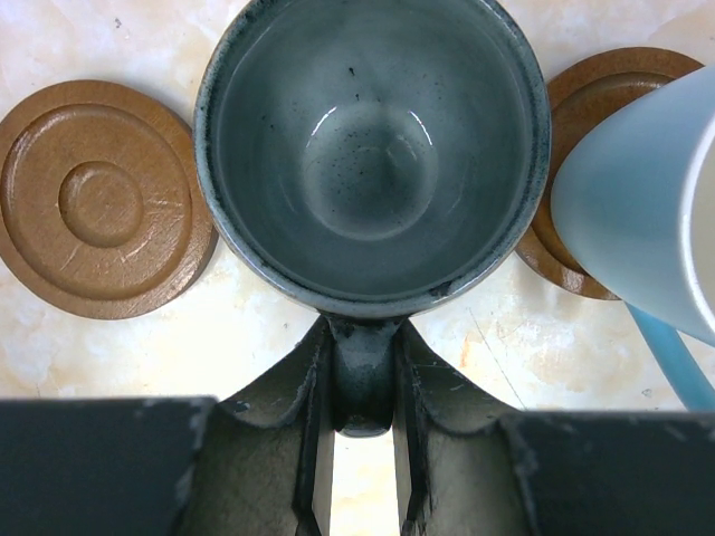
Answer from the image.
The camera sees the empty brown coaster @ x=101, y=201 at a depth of 20.4 cm.
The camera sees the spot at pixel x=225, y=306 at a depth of 21.6 cm.
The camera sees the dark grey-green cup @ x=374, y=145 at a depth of 12.6 cm.
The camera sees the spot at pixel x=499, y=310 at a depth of 21.2 cm.
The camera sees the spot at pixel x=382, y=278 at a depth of 10.9 cm.
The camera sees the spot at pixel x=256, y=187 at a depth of 11.2 cm.
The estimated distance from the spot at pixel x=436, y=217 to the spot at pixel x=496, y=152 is 2.4 cm.
